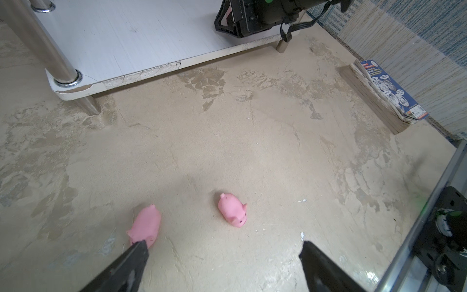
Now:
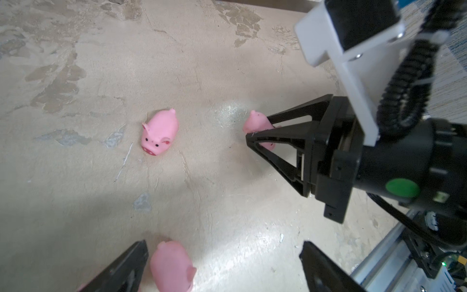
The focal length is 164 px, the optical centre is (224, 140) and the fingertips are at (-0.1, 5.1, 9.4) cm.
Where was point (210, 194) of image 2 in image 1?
[201, 271]
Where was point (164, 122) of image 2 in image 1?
[146, 221]
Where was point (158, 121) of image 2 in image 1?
[141, 223]
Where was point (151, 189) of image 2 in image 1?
[146, 284]
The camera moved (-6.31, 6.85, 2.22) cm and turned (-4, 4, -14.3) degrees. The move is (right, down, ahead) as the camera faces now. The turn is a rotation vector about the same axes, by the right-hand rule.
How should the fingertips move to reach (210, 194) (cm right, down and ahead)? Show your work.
In image 1: (201, 271)
Lens distortion: small, but non-square pixels can throw off triangulation
Depth by eye ~ 19.1 cm
Right of the camera ~ -1.7 cm
Down from the camera ~ 5.8 cm
From the fingertips = (right, down, depth) - fingertips = (-1.7, 5.8, 19.1) - (-0.1, 5.1, 9.4) = (-1.6, 0.7, 9.7) cm
Between the fingers? no
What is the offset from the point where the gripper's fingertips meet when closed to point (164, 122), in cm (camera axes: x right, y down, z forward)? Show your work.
In image 1: (146, 221)
Lens distortion: small, but non-square pixels can throw off triangulation
Depth by eye ~ 17.3 cm
Right of the camera = (x - centre x) * depth / focal length = (164 - 224) * 17.3 / 164 = -6.3 cm
Down from the camera = (y - centre y) * depth / focal length = (122 - 140) * 17.3 / 164 = -1.9 cm
From the fingertips = (right, down, depth) - fingertips = (-6.3, -1.9, 17.3) - (-0.1, 5.1, 9.4) = (-6.2, -7.0, 7.9) cm
Between the fingers? no
